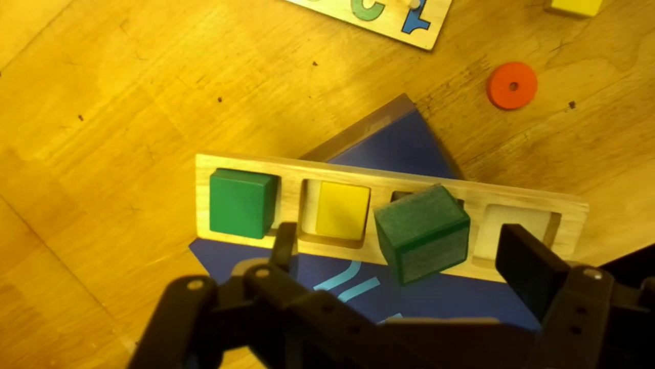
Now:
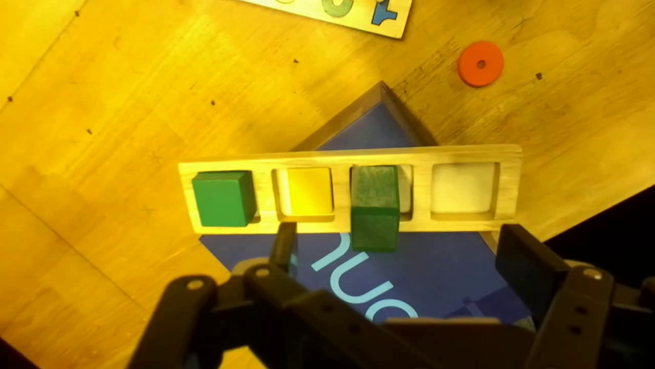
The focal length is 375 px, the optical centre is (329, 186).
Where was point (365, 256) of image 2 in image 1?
[376, 282]
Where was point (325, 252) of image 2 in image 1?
[332, 272]
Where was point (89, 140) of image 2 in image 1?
[79, 126]
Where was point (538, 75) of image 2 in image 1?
[571, 103]
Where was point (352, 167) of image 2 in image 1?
moved
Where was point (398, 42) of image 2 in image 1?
[427, 54]
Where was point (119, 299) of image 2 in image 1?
[89, 305]
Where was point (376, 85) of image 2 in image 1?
[398, 97]
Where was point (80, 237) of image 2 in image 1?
[54, 232]
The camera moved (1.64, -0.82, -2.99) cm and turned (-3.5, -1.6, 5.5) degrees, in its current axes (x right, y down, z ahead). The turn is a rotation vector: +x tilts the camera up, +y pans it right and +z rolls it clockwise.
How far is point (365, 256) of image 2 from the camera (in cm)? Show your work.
Match in image 1: (376, 282)
Lens distortion: small
Without the rotation = (376, 282) rotated by (3.5, 1.6, -5.5) degrees = (394, 253)
Parallax in x = 394 - 365 = 29 px
Pixels from centre = 394 - 329 = 65 px
Depth = (focal length · move right - pixels from centre · move ahead) / parallax = (375 · 1.64 - 65 · (-2.99)) / 29 = (615 - (-194.35)) / 29 = 809.35 / 29 = 27.9 cm
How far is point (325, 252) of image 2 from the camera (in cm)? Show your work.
Match in image 1: (332, 272)
Lens distortion: small
Without the rotation = (332, 272) rotated by (3.5, 1.6, -5.5) degrees = (349, 247)
Parallax in x = 349 - 325 = 24 px
Pixels from centre = 349 - 329 = 20 px
Depth = (focal length · move right - pixels from centre · move ahead) / parallax = (375 · 1.64 - 20 · (-2.99)) / 24 = (615 - (-59.8)) / 24 = 674.8 / 24 = 28.1 cm
